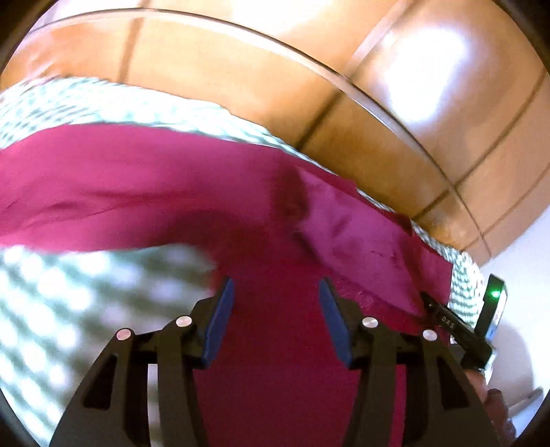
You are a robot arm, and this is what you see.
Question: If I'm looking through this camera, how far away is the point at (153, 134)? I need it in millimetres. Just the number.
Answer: 168

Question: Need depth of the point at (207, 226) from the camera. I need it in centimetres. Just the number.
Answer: 15

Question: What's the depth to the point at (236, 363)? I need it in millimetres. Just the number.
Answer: 110

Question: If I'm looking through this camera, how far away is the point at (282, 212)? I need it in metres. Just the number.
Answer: 0.18

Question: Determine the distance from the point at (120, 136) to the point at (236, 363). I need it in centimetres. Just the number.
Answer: 21

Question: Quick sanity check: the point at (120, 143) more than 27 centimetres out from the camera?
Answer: nope

